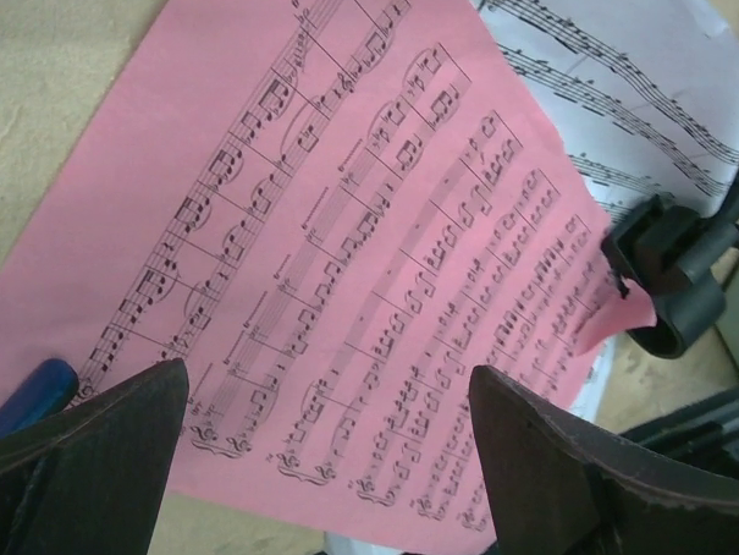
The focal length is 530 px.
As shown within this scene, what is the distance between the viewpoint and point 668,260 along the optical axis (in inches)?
10.92

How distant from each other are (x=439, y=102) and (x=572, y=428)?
0.148m

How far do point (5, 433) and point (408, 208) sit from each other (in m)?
0.158

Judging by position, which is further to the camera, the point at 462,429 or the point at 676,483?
the point at 462,429

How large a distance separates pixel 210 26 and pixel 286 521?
19.2 centimetres

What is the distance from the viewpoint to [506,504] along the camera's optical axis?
0.113m

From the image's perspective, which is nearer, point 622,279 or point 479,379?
point 479,379

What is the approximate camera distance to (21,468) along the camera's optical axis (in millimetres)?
72

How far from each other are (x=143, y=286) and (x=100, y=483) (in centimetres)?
8.5

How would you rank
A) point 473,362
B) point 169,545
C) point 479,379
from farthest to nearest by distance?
point 473,362
point 169,545
point 479,379

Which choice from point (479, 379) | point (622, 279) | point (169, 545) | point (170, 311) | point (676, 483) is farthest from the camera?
point (622, 279)

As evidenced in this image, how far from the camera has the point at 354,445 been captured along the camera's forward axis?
23.6 cm

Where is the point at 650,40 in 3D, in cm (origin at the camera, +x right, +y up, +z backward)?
(10.6, 9.0, -20.3)

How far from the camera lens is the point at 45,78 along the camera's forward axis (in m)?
0.138

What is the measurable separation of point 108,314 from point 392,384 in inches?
4.99

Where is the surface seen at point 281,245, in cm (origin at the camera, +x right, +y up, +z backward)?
(-3.2, 1.2, -19.1)

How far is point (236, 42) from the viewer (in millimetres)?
161

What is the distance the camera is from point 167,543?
20.2 cm

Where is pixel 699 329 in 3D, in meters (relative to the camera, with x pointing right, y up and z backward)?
(0.189, -0.030, -0.306)

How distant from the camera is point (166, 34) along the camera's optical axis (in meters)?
0.150

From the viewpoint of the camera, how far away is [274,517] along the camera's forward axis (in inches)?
8.62

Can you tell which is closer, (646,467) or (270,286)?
(646,467)

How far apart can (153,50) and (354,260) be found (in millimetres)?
102
